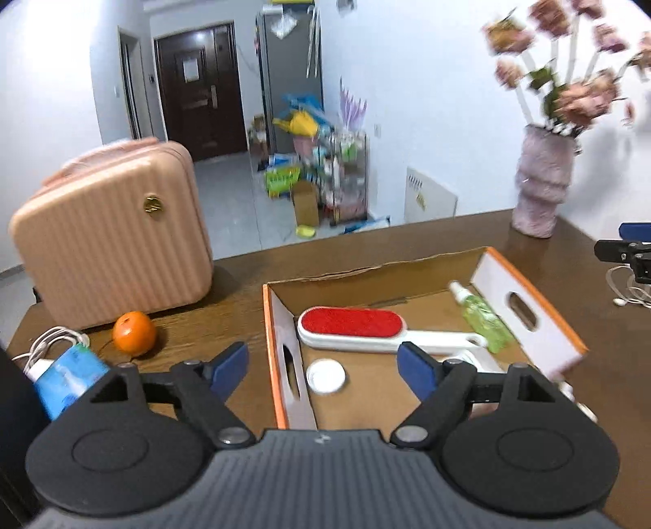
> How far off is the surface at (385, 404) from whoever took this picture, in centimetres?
approx. 29.8 cm
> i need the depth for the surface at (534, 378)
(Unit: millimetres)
approx. 74 mm
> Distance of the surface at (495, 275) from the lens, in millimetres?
approx. 392 mm
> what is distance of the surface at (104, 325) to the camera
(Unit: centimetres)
approx. 40.7 cm
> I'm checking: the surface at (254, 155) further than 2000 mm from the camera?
yep
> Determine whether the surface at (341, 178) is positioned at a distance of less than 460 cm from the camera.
yep
